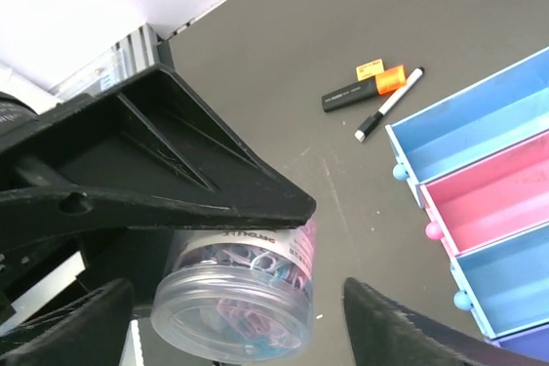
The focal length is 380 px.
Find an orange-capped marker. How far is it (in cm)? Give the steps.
Position in the image: (386, 82)
Edges: (323, 107), (404, 74)
Apparent span = sqrt((404 - 323)**2 + (107 - 74)**2) = 87 px
Actual span ~ 10.4 cm
Depth = focal length * actual span / apparent span = 380 * 10.4 / 87 = 45.4 cm
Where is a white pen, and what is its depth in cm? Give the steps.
Position in the image: (371, 123)
Edges: (357, 138), (422, 67)
Apparent span = sqrt((422 - 357)**2 + (138 - 67)**2) = 96 px
Actual span ~ 11.3 cm
Depth = focal length * actual span / apparent span = 380 * 11.3 / 96 = 44.7 cm
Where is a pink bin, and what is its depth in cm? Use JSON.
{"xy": [501, 196], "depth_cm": 39.8}
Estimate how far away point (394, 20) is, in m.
0.50
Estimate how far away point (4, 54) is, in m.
0.72
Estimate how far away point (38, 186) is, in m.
0.10
